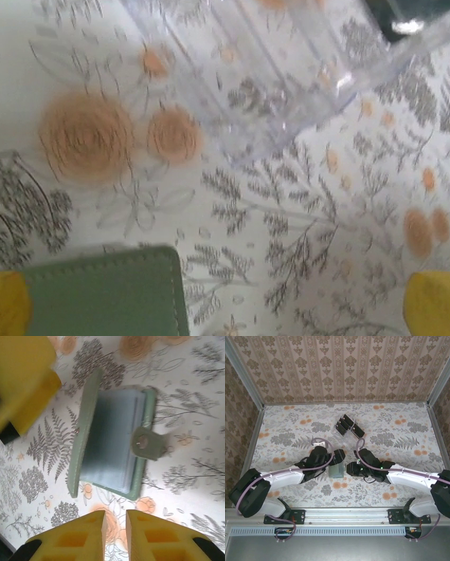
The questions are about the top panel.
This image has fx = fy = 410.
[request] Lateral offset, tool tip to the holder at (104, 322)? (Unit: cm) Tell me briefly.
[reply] Best guess: 4.5 centimeters left.
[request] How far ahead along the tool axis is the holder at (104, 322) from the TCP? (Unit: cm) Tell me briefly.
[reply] About 3.5 centimeters along the axis.
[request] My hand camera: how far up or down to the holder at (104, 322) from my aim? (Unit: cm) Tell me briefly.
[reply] Approximately 5.4 centimeters down.
